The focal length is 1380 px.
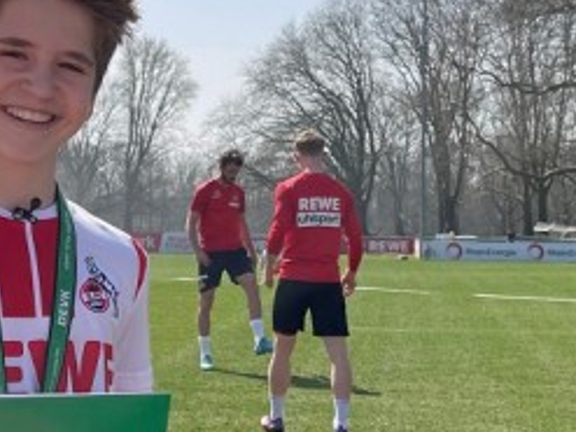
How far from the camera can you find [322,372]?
42.0ft

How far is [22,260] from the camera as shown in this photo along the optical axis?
207cm

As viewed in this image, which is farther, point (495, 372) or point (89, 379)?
point (495, 372)

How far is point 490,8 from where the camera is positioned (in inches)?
1992

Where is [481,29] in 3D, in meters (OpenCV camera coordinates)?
(8.86, -8.53, 63.30)

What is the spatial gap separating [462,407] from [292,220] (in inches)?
82.4

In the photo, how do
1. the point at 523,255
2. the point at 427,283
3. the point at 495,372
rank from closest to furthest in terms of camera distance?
the point at 495,372
the point at 427,283
the point at 523,255

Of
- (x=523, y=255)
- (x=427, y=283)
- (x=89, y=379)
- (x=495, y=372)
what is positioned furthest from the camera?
(x=523, y=255)

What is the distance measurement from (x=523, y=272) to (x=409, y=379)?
24.7 metres

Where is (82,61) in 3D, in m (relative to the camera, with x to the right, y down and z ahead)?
(-0.31, -0.23, 2.11)

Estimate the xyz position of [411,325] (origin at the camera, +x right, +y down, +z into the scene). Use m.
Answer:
(1.61, 1.43, 17.92)

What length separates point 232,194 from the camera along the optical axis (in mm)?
13969

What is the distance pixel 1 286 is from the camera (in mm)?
2035

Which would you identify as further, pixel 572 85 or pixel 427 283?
pixel 572 85

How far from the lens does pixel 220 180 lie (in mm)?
13613

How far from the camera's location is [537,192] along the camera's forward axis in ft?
243

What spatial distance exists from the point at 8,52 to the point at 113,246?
1.24 ft

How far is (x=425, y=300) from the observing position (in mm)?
23482

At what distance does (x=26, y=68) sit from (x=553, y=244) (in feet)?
152

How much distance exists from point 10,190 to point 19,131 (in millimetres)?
105

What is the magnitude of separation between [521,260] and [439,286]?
59.4 feet

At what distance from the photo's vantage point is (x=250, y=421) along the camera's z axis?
9.49 m
